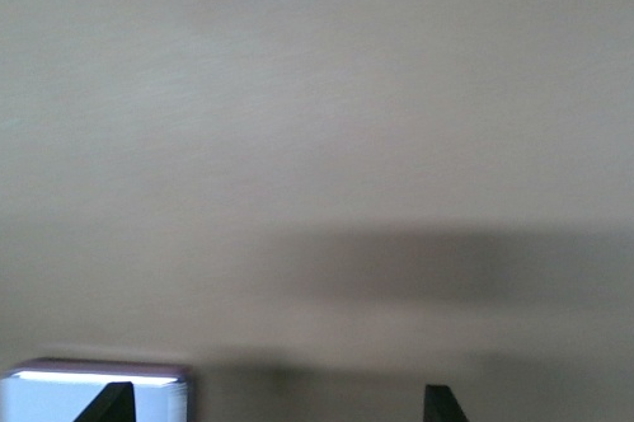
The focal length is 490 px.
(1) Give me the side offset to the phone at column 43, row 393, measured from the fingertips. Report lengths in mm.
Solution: Left: 98 millimeters
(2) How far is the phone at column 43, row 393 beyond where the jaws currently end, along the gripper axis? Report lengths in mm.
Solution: 30 millimeters
